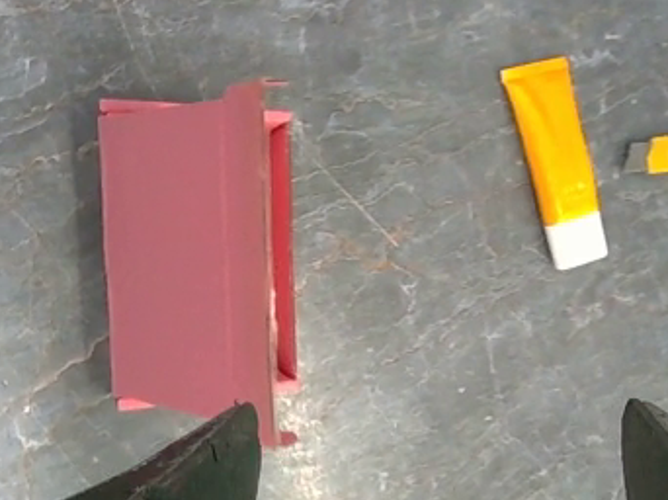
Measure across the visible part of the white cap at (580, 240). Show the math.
Real span ≈ 3.6 cm
Edge pixels: (548, 250), (605, 234)
Span in the image = √((605 − 548)² + (250 − 234)²) = 59 px
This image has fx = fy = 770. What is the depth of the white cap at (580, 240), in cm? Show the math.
Depth = focal length × real span / span in the image = 770 × 3.6 / 59 = 47.0 cm
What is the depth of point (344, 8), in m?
0.380
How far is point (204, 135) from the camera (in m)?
0.273
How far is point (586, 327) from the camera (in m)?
0.480
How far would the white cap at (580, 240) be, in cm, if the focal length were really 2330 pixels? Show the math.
Depth = focal length × real span / span in the image = 2330 × 3.6 / 59 = 142.2 cm
